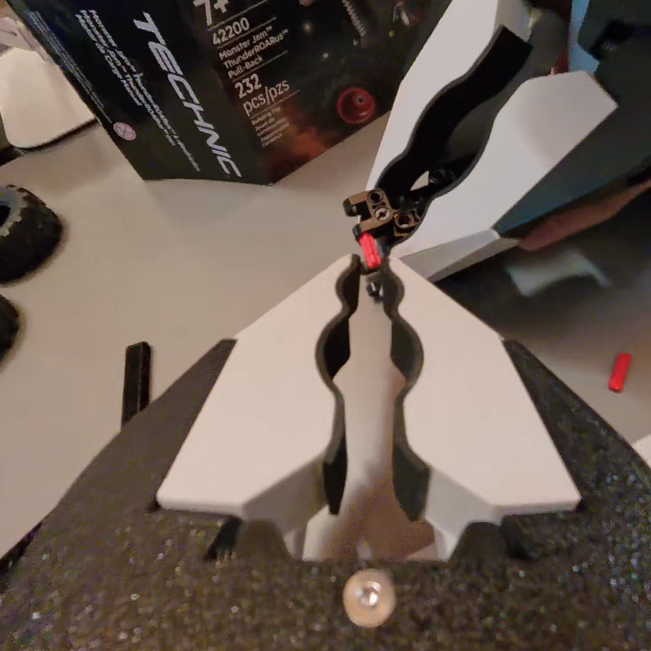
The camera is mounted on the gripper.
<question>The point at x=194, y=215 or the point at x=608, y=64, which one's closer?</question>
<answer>point at x=608, y=64</answer>
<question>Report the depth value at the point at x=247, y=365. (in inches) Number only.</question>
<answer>3.7</answer>
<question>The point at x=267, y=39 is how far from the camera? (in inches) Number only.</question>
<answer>7.5</answer>
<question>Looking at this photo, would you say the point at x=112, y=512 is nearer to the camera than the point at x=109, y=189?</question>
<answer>Yes</answer>
